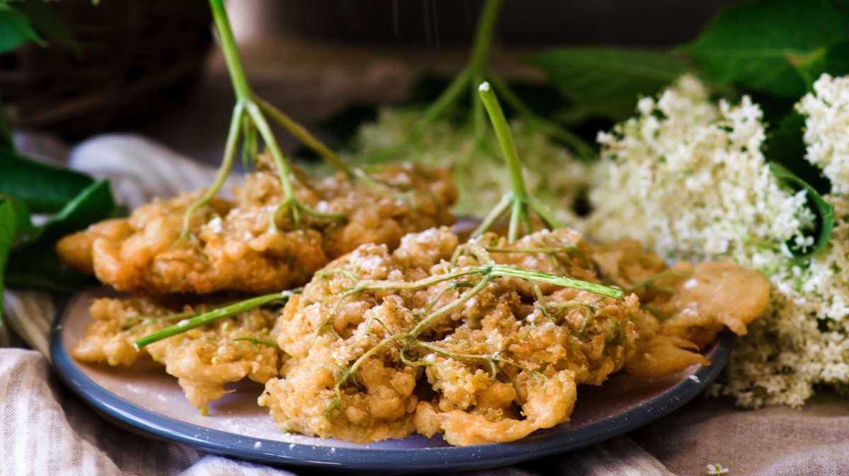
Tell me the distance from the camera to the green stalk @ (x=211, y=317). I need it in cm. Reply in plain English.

42.4 cm from the camera.

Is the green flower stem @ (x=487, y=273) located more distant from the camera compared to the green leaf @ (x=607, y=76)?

nope

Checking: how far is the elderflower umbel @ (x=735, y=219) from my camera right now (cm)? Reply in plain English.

I'd say 47.5 cm.

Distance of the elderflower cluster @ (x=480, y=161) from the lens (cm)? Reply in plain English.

Somewhere near 63.9 cm.

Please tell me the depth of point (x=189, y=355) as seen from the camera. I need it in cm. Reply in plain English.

Around 41.6 cm.

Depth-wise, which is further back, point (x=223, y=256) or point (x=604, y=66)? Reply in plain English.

Point (x=604, y=66) lies farther out.

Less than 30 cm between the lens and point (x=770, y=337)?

nope

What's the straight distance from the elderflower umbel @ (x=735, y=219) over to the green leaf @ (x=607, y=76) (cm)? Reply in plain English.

That's roughly 15.2 cm.

